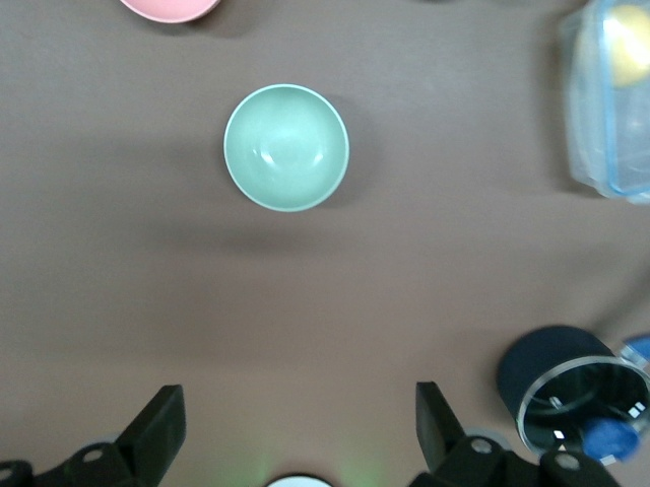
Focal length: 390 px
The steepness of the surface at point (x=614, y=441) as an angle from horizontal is 3°.
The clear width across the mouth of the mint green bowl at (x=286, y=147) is 12 centimetres.
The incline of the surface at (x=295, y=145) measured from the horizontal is 2°.
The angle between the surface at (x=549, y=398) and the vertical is 71°.
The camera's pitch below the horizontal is 71°.
